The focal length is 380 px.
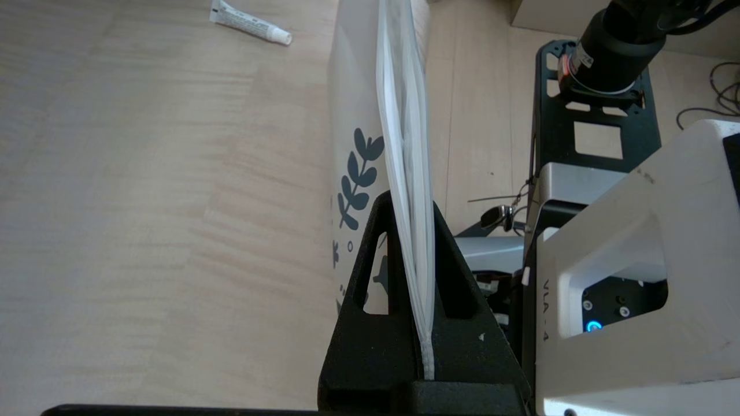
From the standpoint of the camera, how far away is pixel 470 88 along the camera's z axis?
1.278m

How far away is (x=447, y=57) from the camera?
52.31 inches

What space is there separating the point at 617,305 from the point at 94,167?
0.490m

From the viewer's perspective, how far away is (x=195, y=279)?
0.733 ft

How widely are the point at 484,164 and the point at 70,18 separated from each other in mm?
1039

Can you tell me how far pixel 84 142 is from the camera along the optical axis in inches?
10.21

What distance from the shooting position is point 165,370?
202mm

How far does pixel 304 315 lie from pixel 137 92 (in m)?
0.216

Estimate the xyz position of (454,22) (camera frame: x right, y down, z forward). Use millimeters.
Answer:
(313, -720, 1401)

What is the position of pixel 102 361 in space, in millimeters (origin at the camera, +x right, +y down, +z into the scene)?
(-145, 79, 202)

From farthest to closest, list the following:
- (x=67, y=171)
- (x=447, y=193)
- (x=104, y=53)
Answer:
(x=447, y=193) > (x=104, y=53) > (x=67, y=171)

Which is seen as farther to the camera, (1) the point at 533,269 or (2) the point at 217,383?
(1) the point at 533,269

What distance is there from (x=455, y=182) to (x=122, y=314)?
1008 mm

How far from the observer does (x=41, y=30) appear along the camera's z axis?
299 millimetres

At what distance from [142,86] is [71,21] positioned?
0.316 ft

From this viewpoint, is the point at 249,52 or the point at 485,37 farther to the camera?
the point at 485,37

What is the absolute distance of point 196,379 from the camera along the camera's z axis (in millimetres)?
201

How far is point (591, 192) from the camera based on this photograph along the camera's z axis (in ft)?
1.410

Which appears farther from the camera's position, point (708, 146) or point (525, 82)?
point (525, 82)

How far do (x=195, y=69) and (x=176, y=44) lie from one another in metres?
0.035

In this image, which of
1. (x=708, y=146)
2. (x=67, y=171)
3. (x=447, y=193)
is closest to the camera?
(x=708, y=146)

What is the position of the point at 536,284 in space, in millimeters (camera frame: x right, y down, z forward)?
(179, 75, 407)

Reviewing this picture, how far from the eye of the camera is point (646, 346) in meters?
0.223
